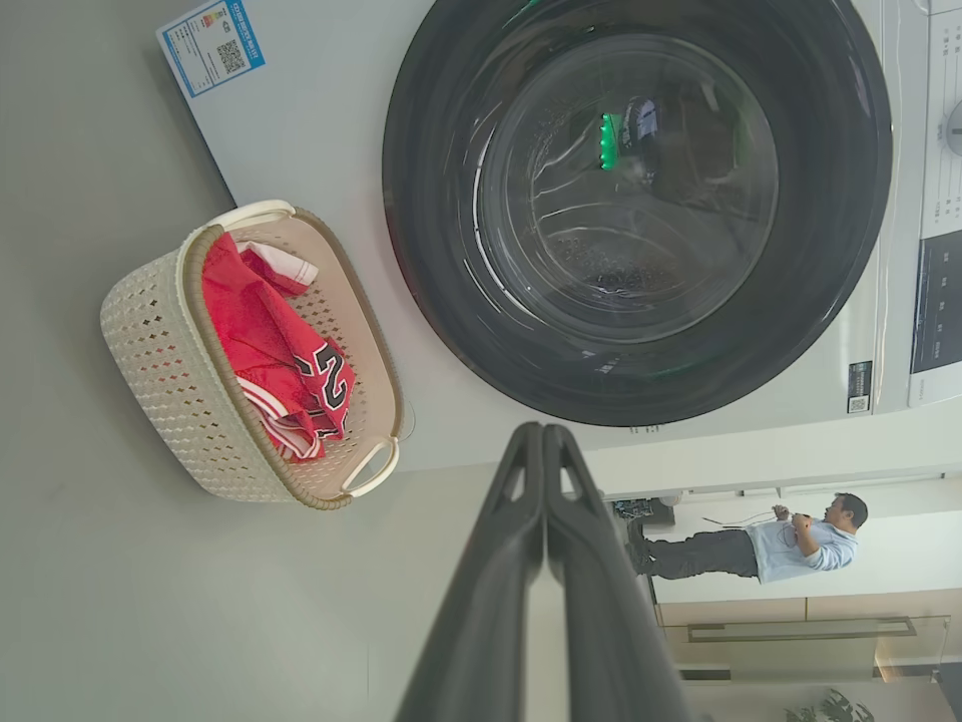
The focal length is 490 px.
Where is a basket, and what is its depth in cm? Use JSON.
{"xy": [157, 327], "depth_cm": 40.1}
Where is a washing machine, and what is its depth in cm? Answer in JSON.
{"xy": [660, 197], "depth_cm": 55.6}
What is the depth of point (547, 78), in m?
0.494
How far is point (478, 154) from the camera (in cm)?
51.5
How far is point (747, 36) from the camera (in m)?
0.437
